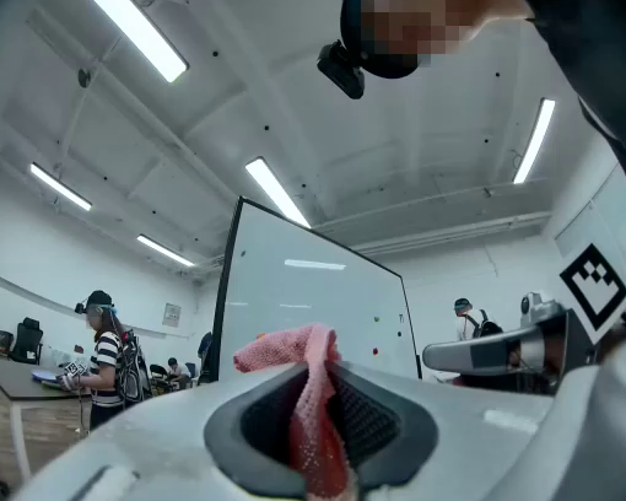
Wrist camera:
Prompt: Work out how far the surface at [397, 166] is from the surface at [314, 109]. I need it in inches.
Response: Straight line: 56.1 inches.

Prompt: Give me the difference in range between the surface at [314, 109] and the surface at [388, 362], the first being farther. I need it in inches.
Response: The surface at [314, 109] is farther by 44.7 inches.

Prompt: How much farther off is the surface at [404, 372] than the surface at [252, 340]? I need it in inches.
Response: 15.8 inches farther.

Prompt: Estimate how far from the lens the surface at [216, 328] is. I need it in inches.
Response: Roughly 15.5 inches from the viewpoint.

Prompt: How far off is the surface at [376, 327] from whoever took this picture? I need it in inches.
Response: I'd estimate 32.4 inches.

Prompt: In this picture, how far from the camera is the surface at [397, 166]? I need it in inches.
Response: I'd say 100.0 inches.

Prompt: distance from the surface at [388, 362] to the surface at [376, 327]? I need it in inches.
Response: Roughly 7.8 inches in a straight line.

